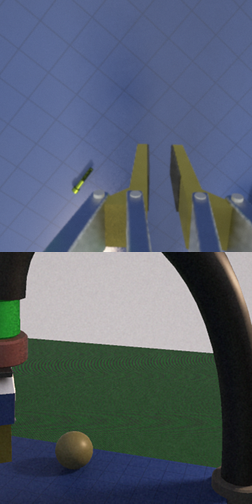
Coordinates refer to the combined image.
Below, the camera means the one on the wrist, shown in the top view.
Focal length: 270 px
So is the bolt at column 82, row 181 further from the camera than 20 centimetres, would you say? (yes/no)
Yes
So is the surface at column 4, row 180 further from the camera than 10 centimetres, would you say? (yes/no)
Yes
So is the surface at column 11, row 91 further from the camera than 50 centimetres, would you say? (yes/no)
No
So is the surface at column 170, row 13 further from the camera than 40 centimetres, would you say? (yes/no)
No
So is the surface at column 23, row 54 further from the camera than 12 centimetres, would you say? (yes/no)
Yes
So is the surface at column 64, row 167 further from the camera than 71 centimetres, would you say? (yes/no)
No
